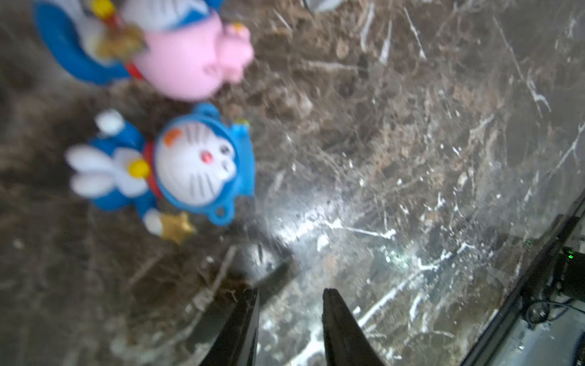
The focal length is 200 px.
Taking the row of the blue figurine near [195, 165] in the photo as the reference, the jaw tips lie below it.
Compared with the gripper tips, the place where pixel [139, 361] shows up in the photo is lower.
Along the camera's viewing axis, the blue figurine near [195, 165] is 5.7 centimetres out.
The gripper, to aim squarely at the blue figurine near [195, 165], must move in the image up.
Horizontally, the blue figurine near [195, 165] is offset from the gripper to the left.
